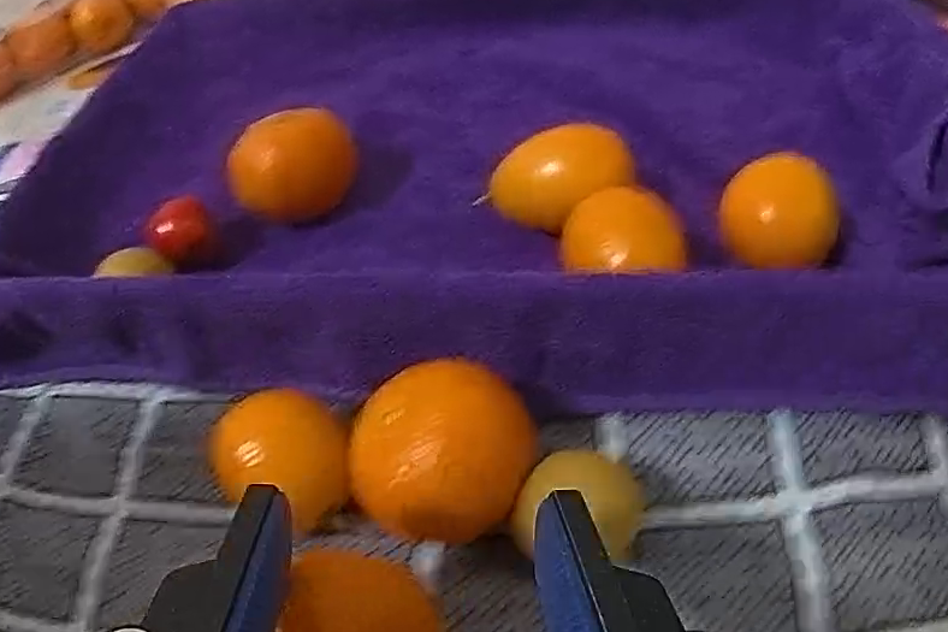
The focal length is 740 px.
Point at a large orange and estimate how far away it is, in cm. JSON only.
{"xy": [280, 437], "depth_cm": 15.8}
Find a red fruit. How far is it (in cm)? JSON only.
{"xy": [181, 231], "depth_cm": 22.2}
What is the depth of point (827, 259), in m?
0.18
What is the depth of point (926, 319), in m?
0.14
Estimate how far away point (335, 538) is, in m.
0.17
